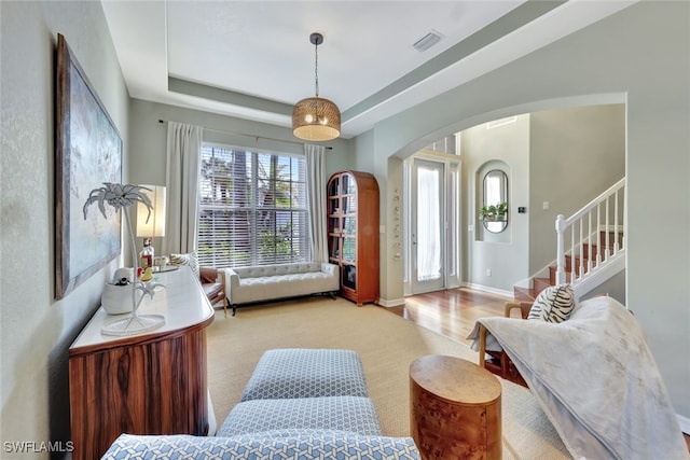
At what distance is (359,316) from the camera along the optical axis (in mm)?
3982

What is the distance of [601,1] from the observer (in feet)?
6.57

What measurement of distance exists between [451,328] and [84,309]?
3470 mm

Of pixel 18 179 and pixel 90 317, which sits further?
pixel 90 317

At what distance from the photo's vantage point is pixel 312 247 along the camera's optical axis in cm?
507

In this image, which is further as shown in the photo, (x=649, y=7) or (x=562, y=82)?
(x=562, y=82)

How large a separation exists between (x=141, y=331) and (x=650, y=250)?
121 inches

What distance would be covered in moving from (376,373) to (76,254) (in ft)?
7.25

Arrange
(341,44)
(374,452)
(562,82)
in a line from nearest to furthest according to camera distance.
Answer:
(374,452)
(562,82)
(341,44)

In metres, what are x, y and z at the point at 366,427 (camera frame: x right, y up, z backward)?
(0.08, -0.78, -1.14)

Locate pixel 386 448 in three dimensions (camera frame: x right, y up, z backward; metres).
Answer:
(0.09, -0.45, -0.60)

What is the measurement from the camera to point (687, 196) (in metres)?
1.83

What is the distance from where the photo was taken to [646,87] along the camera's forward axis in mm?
1985

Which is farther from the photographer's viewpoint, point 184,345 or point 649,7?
point 649,7

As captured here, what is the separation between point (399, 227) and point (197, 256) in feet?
10.0

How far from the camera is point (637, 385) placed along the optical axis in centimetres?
139

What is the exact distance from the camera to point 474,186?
575 centimetres

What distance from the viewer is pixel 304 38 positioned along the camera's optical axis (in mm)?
2762

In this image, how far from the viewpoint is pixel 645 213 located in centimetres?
199

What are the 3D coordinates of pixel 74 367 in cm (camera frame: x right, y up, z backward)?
(-101, -52, -108)

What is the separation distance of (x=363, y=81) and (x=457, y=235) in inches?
142

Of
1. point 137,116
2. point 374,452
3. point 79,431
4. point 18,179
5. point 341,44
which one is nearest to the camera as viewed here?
point 374,452

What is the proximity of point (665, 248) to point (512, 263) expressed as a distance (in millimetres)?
3289
